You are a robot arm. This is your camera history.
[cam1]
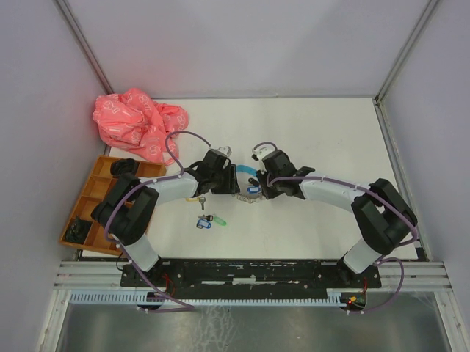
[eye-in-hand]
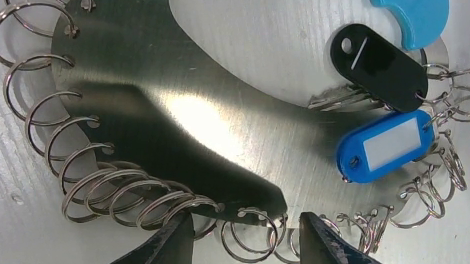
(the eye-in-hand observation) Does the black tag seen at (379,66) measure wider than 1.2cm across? Yes.
